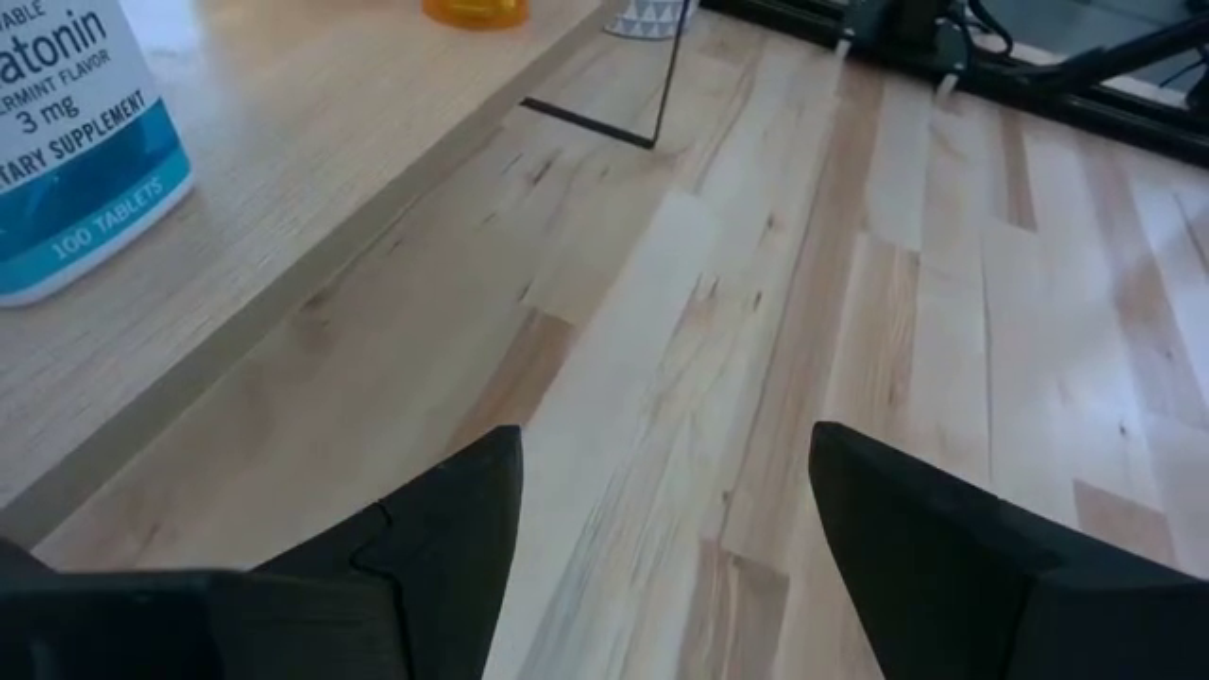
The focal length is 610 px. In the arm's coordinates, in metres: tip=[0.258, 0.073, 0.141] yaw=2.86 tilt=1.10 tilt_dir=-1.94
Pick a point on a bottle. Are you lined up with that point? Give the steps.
Bottle: at (95, 163)
Going straight down, the gripper lands: below the image
Error right in the image ≈ -0.111 m
Error up in the image ≈ 0.042 m
Image right, in the arm's axes = (cos(yaw), sin(yaw)) = (cos(2.86), sin(2.86)) = (-0.961, 0.278)
Image up, in the arm's axes = (-sin(yaw), cos(yaw)) = (-0.278, -0.961)
Move = error right × image right + error up × image up = -0.111 × (-0.961, 0.278) + 0.042 × (-0.278, -0.961) = (0.095, -0.071) m
Goal = tip + move = (0.258, 0.073) + (0.095, -0.071) = (0.353, 0.002) m
Length of the move = √(0.095² + (-0.071)²) = 0.119 m
Lined up (within 0.02 m)? 0.119 ≥ 0.02, so no
